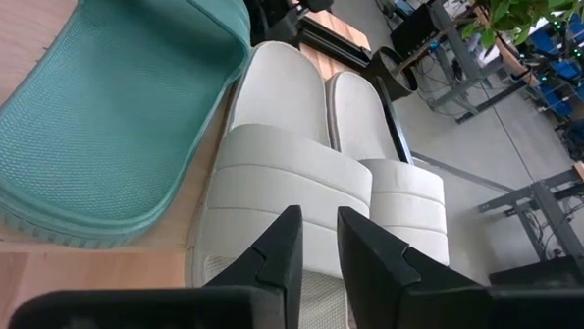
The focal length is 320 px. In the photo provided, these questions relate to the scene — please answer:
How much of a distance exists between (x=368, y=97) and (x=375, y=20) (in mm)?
4030

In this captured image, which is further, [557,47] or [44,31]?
[557,47]

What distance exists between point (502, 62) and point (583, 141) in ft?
7.199

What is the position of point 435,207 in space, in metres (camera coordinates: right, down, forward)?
(0.110, 0.033, 0.245)

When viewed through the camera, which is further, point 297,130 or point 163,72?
point 297,130

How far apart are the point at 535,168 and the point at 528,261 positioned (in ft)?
5.760

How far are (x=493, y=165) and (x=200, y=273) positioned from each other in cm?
429.1

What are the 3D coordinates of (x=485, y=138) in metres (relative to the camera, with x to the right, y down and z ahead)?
(2.415, -0.319, 3.937)

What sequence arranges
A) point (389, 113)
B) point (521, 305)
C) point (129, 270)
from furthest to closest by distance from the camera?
point (389, 113) > point (129, 270) > point (521, 305)

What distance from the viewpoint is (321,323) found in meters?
0.184

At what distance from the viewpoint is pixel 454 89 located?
136.06 inches

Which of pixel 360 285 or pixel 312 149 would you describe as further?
pixel 312 149

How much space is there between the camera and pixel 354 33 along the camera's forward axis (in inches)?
34.37

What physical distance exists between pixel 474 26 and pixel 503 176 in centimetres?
385.6

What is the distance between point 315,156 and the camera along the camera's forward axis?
0.186 metres

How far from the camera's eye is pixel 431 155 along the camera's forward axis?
295.5 centimetres

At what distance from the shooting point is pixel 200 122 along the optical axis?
19.1cm

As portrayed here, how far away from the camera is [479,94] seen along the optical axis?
3627 mm

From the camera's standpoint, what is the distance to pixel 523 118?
4543 millimetres

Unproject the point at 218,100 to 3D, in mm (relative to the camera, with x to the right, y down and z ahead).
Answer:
(-47, -41, 207)

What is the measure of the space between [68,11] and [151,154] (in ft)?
0.424

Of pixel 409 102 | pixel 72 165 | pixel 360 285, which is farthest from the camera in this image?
pixel 409 102

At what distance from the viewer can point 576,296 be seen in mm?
35
